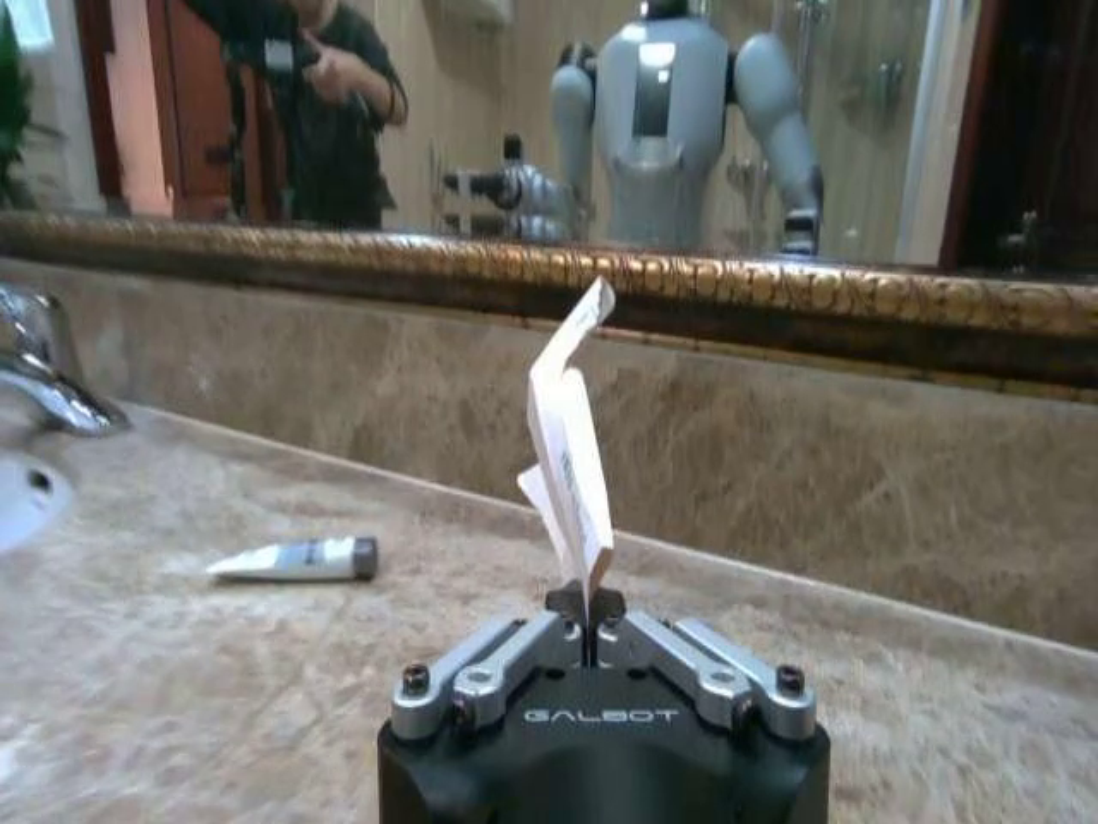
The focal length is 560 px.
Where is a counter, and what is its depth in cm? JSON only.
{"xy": [206, 687], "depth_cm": 31.5}
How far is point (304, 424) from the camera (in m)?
0.602
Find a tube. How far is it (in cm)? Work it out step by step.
Pixel: (292, 560)
Opposite edges: (213, 564), (377, 557)
Apparent span = √((377 - 213)² + (564 - 557)²) = 164 px
True span ≈ 12.0 cm
Depth = focal length · true span / apparent span = 560 · 12.0 / 164 = 41.0 cm
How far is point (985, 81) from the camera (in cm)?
120.2
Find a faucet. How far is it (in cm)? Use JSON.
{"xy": [43, 369], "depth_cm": 61.2}
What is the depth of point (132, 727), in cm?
29.0
